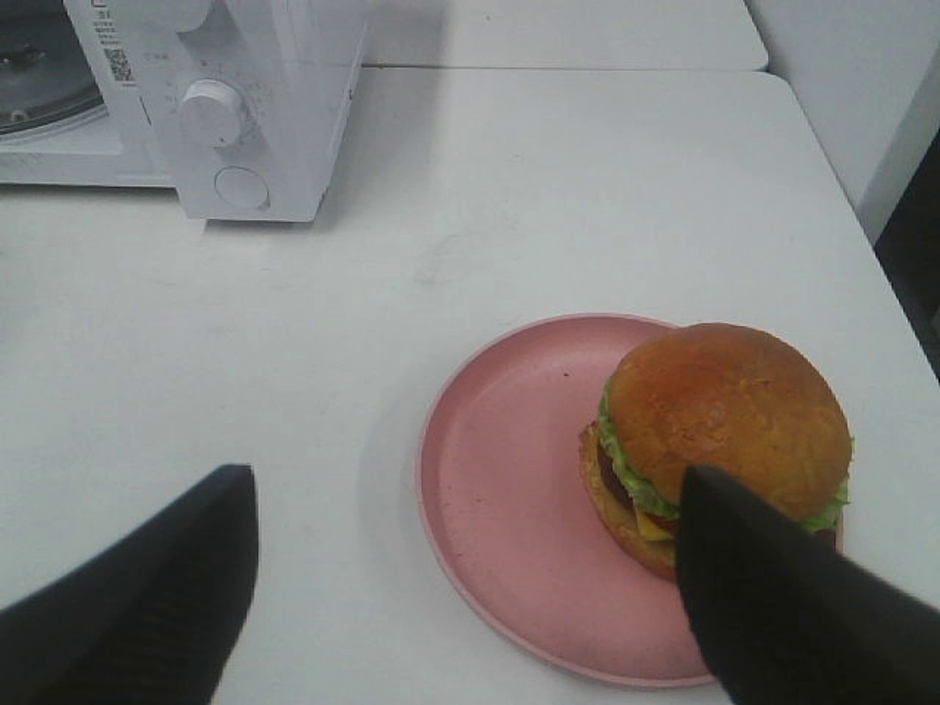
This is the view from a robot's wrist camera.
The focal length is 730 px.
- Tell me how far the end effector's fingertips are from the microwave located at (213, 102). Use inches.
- around 15.3 inches
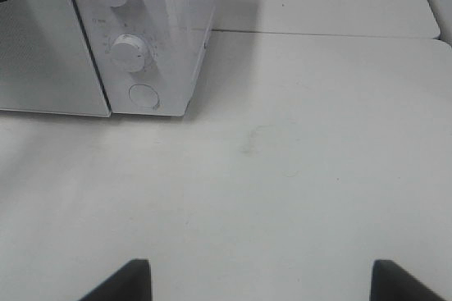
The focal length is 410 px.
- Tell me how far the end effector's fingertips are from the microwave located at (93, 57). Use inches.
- around 17.1 inches
